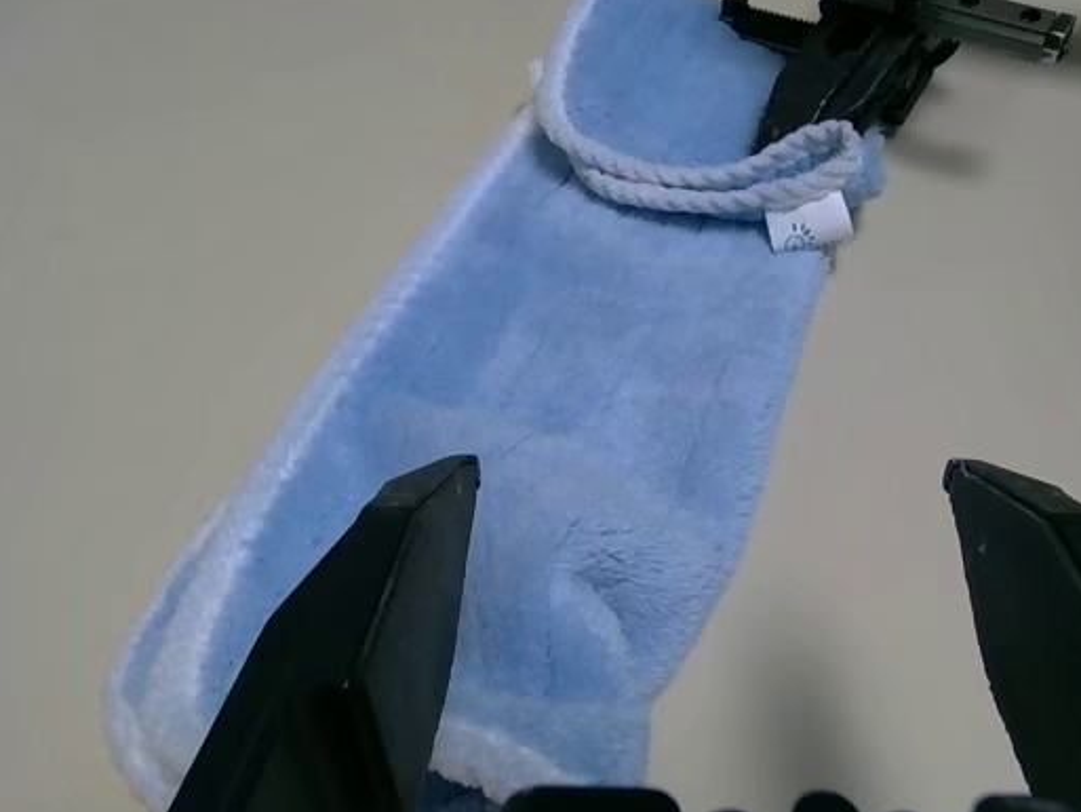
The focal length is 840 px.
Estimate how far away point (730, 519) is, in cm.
18.4
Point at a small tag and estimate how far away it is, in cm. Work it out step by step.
Pixel: (812, 226)
Edge pixels: (771, 241), (849, 216)
Apparent size = √((849 - 771)² + (241 - 216)²) = 82 px
True size ≈ 2.2 cm
Depth = focal length × true size / apparent size = 840 × 2.2 / 82 = 22.5 cm
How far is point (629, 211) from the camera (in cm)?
24.2
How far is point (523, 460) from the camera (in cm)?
18.3
